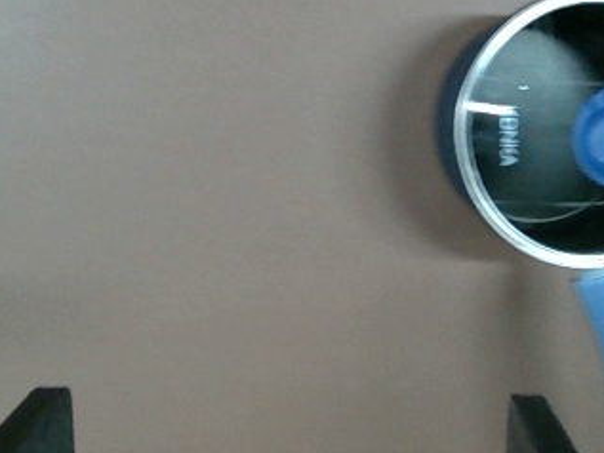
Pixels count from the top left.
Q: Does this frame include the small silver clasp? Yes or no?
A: no
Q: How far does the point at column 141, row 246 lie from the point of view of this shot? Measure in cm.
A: 52.5
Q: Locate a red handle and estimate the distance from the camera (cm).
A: can't see any red handle
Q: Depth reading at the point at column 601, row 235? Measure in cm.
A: 47.1
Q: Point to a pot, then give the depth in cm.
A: column 589, row 132, 39.1 cm
